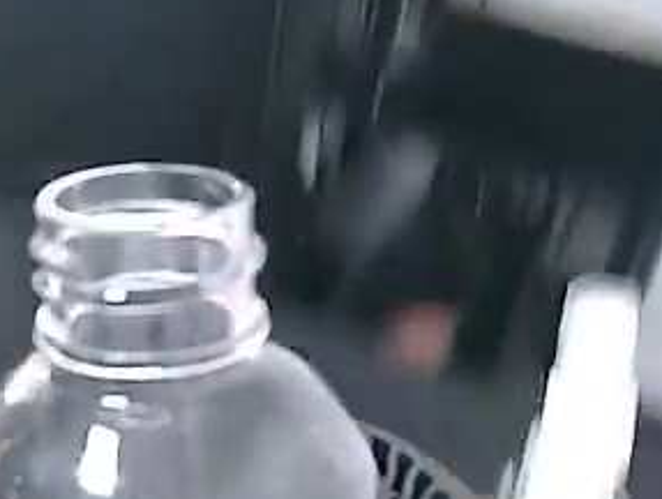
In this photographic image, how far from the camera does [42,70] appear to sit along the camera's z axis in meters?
0.845

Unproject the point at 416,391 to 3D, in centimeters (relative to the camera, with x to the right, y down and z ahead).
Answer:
(3.6, 6.0, 45.1)

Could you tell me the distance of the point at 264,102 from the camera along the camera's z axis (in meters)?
0.869

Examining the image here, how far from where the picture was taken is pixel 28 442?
0.118 metres

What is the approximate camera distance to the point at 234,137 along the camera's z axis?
88.4 centimetres

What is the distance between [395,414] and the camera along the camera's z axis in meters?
0.434

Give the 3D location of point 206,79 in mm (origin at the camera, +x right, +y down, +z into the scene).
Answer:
(-102, -140, 856)

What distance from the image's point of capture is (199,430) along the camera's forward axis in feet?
0.382

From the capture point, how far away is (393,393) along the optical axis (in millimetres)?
446

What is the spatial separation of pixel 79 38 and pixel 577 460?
0.684 metres

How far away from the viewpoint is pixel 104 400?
117 mm

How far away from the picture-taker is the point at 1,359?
1.349 feet

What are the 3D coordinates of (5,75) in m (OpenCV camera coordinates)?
(-0.268, -0.144, 0.845)
